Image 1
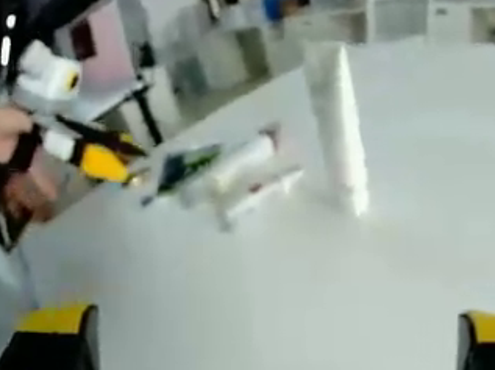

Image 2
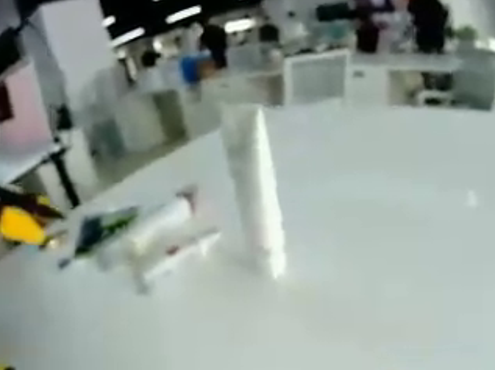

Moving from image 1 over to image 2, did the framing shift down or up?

up

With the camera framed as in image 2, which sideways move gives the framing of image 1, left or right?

left

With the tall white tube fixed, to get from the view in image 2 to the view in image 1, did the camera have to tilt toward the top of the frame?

no

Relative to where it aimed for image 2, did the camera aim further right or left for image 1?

left

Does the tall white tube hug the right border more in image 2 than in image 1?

no

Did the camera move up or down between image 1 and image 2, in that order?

up

